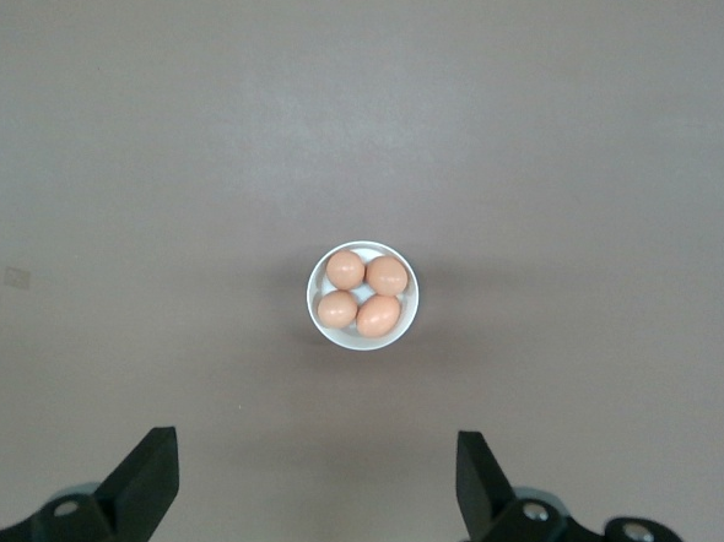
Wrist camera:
Should the gripper go up or down in the onboard camera view so it's aimed squarely at the topmost egg at [345, 269]? Return JSON.

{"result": "up"}

how far is the topmost egg at [345, 269] in front of gripper along the direction its pointing
Report lengths in centimetres. A rough figure will do. Return JSON.

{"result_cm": 34}

Estimate how much forward motion is left before the fingertips draw level with the bowl at [347, 339]. Report lengths in centimetres. A rough figure will do. Return JSON.

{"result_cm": 36}

